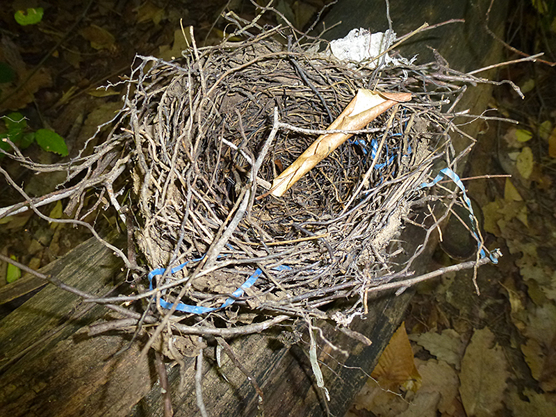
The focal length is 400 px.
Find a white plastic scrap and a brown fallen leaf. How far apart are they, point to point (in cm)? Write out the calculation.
White plastic scrap: at (365, 47), depth ≈ 22.9 cm
Brown fallen leaf: at (331, 142), depth ≈ 19.1 cm
Difference in the image plane ≈ 6.5 cm
Depth difference = 22.9 - 19.1 = 3.8 cm
Total distance = √(difference in the image plane² + depth difference²) = √(6.5² + 3.8²) = 7.5 cm
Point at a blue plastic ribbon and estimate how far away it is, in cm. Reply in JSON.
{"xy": [200, 308], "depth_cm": 15.3}
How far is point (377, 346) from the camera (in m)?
0.244
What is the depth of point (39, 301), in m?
0.201
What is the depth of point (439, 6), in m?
0.244
